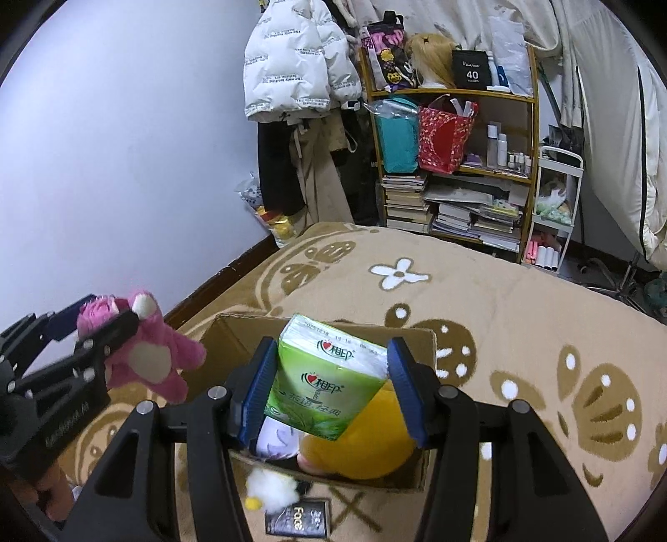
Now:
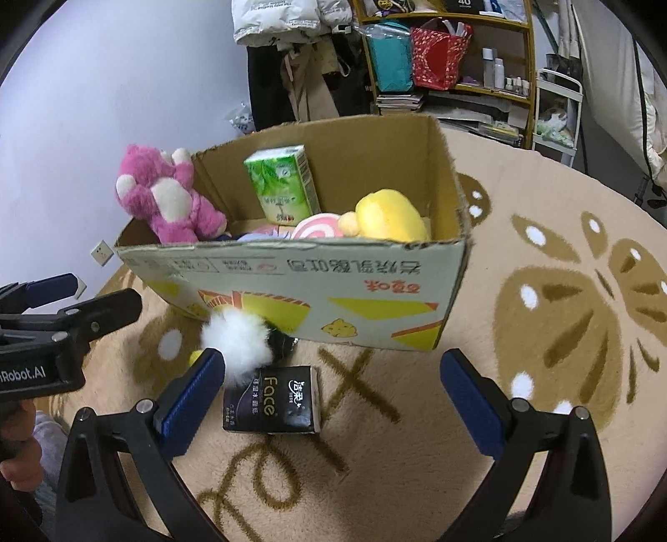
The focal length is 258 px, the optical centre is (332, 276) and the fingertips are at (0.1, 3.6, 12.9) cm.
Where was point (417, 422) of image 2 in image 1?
[393, 532]
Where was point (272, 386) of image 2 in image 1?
[300, 513]
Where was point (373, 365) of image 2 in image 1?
[367, 498]
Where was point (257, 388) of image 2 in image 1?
[289, 514]
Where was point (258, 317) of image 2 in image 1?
[289, 476]
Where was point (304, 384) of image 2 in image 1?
[321, 513]
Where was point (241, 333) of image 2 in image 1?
[278, 487]
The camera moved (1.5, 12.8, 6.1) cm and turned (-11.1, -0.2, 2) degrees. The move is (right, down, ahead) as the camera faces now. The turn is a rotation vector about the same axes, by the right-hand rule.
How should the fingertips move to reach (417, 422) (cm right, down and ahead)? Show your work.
Same point in image 1: (393, 532)
Lens distortion: too large to triangulate
Depth ≈ 14.1 cm
Right of the camera ≈ 5.5 cm
Down from the camera ≈ 9.4 cm
From the fingertips = (right, down, depth) − fingertips = (5.5, 9.4, 14.1) − (0.1, 3.6, 12.9) = (5.4, 5.8, 1.2) cm
Would closing now pinch that exact spot? no
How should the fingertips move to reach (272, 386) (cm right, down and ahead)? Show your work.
Same point in image 1: (300, 513)
Lens distortion: too large to triangulate
Depth ≈ 15.5 cm
Right of the camera ≈ -3.9 cm
Down from the camera ≈ 7.2 cm
From the fingertips = (right, down, depth) − fingertips = (-3.9, 7.2, 15.5) − (0.1, 3.6, 12.9) = (-4.0, 3.6, 2.6) cm
Would closing now pinch that exact spot? no
